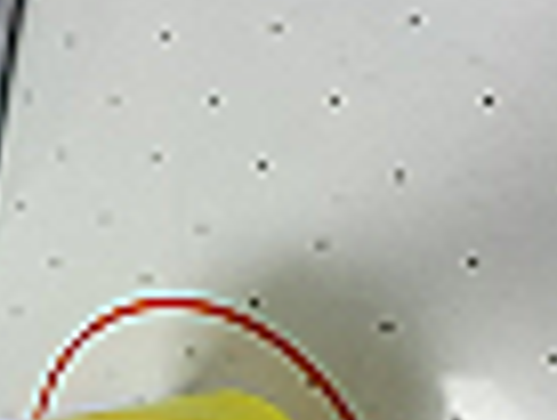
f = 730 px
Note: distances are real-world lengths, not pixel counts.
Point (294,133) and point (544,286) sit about 6.8 cm from each other.
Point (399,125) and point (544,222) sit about 3.8 cm from each other.
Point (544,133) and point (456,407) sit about 6.3 cm from each other.
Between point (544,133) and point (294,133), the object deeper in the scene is point (294,133).
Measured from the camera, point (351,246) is 17.9 cm away.
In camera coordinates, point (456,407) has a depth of 16.8 cm.
